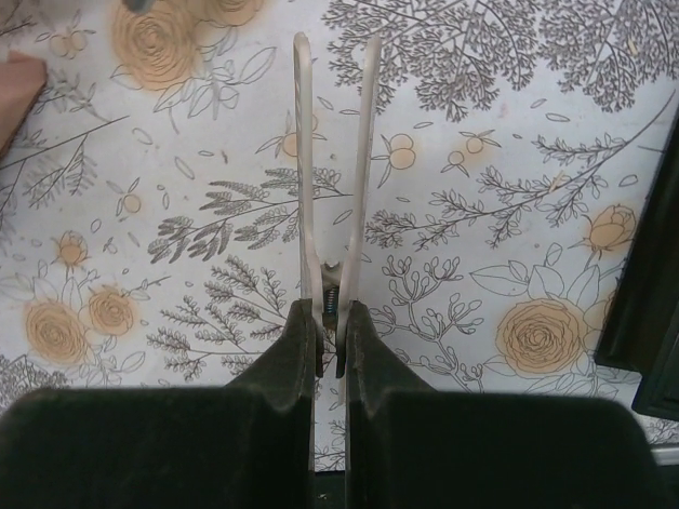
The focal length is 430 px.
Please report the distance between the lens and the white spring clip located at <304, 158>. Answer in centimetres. 18.7 centimetres.
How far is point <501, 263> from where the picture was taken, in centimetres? 18.9 centimetres.
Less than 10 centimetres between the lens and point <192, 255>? nope
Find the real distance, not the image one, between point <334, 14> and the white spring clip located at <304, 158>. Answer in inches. Looks like 2.3 inches.
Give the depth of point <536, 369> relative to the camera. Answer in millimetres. I'd estimate 200 millimetres.
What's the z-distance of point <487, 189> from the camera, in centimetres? I'd estimate 18.1 centimetres.
